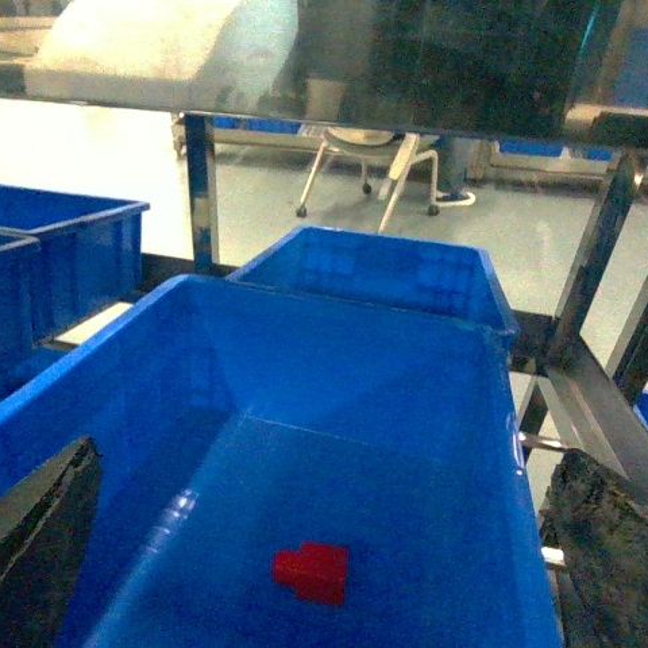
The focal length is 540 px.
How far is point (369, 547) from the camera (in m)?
0.471
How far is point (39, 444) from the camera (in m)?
0.366
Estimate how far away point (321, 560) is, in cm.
42.0
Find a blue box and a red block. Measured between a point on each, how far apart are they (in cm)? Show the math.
Blue box: at (87, 269), depth ≈ 88.7 cm
Red block: at (312, 570), depth ≈ 41.3 cm
Gap across the image ≈ 44.6 cm
Depth gap = 88.7 - 41.3 = 47.4 cm
Straight-line distance = sqrt(gap across the image^2 + depth gap^2) = sqrt(44.6^2 + 47.4^2) = 65.1 cm
